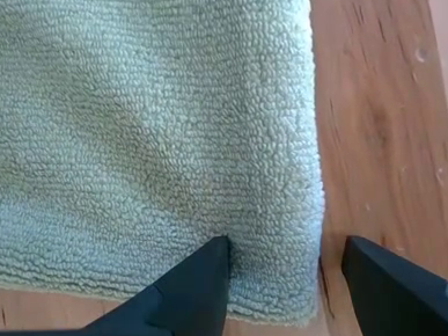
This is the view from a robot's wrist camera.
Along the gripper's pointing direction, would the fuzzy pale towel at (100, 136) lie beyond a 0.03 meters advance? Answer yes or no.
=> No.
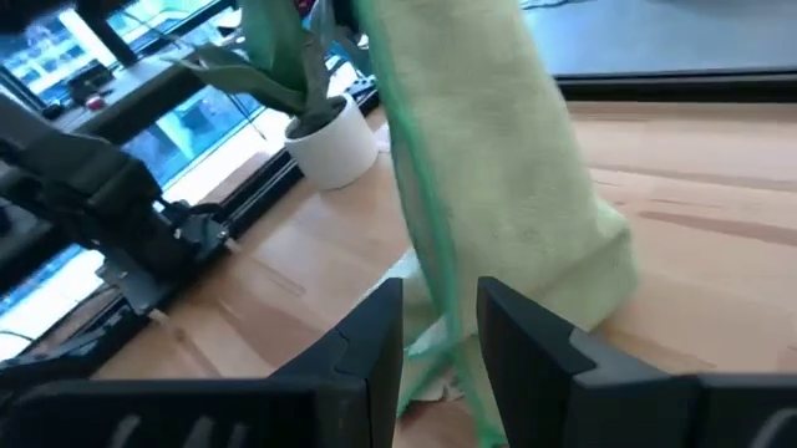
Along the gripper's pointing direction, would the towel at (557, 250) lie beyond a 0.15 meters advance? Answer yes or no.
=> No.
